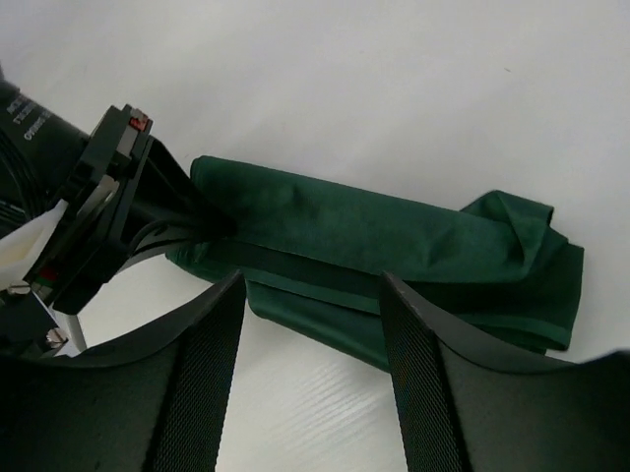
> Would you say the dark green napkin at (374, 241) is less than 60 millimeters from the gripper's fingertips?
No
